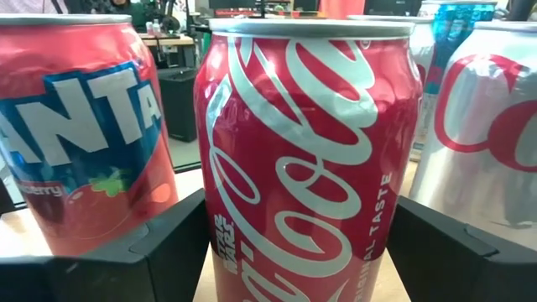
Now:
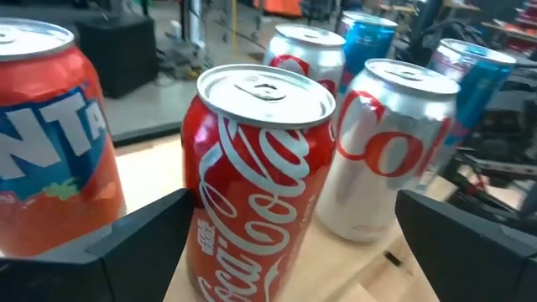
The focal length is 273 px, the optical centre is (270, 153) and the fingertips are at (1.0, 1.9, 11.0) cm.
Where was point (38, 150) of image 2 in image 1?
[84, 131]
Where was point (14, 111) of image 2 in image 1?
[62, 81]
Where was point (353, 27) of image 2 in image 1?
[439, 10]
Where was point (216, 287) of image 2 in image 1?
out of view
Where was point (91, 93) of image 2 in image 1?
[145, 74]
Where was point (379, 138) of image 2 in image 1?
[515, 112]
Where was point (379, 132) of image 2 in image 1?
[515, 104]
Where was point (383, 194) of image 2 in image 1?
[525, 199]
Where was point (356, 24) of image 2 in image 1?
[442, 6]
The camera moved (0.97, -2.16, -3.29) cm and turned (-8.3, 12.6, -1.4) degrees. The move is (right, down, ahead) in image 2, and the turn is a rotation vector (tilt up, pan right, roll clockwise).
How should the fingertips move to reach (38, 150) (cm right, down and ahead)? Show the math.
In image 1: (84, 131)
Lens distortion: small
Corrected for the turn = (84, 131) rotated by (8.3, -12.6, 1.4) degrees = (-27, 75)
Parallax in y = 75 − 150 = -75 px
Pixels from centre = 75 − 153 = -78 px
Depth = (focal length × move down − pixels from centre × move ahead) / parallax = (273 × (-2.16) − (-78) × (-3.29)) / (-75) = (-589.68 − 256.62) / (-75) = -846.3 / (-75) = 11.3 cm
Right of the camera ≈ -9.8 cm
Down from the camera ≈ -0.1 cm
Offset = (right, down, depth) − fingertips = (-9.8, -0.1, 11.3) − (1.0, 1.9, 11.0) = (-10.8, -2.0, 0.3) cm
Between the fingers? no
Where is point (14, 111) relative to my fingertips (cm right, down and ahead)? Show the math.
In image 1: (62, 81)
Lens distortion: small
Corrected for the turn = (62, 81) rotated by (8.3, -12.6, 1.4) degrees = (-70, 5)
Parallax in y = 5 − 111 = -106 px
Pixels from centre = 5 − 153 = -148 px
Depth = (focal length × move down − pixels from centre × move ahead) / parallax = (273 × (-2.16) − (-148) × (-3.29)) / (-106) = (-589.68 − 486.92) / (-106) = -1076.6 / (-106) = 10.2 cm
Right of the camera = (x − centre x) × depth / focal length = (14 − 270) × 10.2 / 273 = -9.6 cm
Down from the camera = (y − centre y) × depth / focal length = (111 − 153) × 10.2 / 273 = -1.6 cm
Offset = (right, down, depth) − fingertips = (-9.6, -1.6, 10.2) − (1.0, 1.9, 11.0) = (-10.6, -3.5, -0.8) cm
Between the fingers? no
